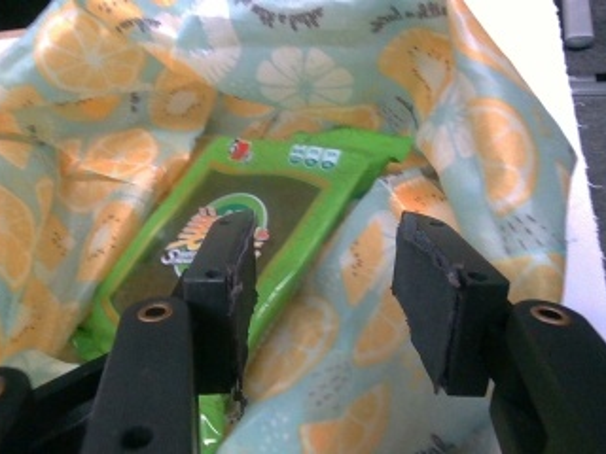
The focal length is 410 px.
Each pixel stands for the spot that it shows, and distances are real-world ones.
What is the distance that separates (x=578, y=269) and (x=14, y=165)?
27.6 centimetres

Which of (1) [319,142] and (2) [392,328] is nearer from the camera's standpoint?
(2) [392,328]

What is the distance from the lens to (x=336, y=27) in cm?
17.5

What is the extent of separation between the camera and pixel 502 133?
124 millimetres

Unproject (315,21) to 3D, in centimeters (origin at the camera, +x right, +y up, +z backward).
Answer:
(0.5, 8.8, -17.5)

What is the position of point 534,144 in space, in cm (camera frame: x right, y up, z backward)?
(6.8, 2.4, -12.3)

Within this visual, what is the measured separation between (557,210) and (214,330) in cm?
9.9

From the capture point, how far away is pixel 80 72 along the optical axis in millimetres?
216

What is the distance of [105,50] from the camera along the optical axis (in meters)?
0.211

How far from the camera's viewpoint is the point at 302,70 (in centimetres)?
19.9

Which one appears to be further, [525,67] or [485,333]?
[525,67]

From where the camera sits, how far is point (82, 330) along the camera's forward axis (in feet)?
0.668

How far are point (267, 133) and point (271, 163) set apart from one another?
4.1 cm

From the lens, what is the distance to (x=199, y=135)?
26.7cm

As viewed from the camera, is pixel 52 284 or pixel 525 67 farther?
pixel 525 67

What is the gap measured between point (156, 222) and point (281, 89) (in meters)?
0.099

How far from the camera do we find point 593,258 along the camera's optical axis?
19.3cm

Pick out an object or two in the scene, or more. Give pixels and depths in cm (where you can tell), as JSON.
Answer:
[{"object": "cloth", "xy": [76, 190], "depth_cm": 24.7}, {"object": "packet", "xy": [264, 227]}]
